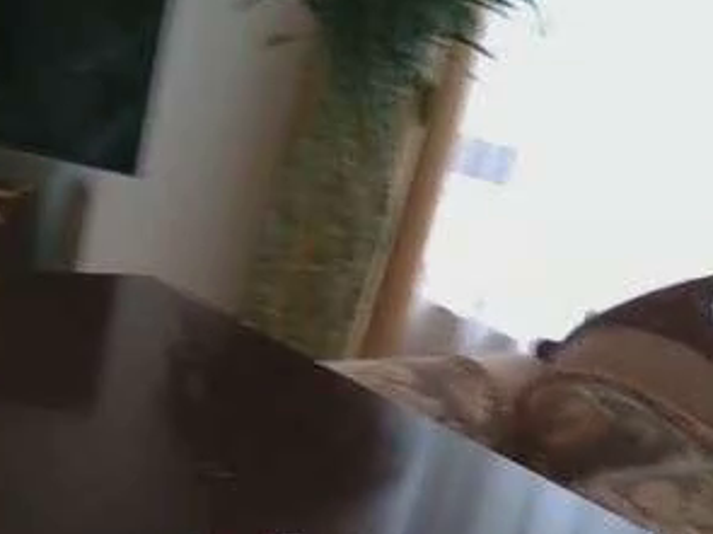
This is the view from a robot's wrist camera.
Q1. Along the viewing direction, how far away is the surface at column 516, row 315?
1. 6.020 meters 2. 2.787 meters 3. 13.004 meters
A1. 2. 2.787 meters

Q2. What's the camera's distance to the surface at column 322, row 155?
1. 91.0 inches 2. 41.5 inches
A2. 1. 91.0 inches

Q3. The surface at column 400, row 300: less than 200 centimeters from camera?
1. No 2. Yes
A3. 1. No

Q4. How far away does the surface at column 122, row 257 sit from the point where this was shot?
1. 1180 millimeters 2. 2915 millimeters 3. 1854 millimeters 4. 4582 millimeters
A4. 2. 2915 millimeters

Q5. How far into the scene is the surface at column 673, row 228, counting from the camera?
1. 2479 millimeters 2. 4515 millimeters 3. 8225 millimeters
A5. 1. 2479 millimeters

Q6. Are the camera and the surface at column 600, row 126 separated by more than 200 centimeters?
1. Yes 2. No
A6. 1. Yes

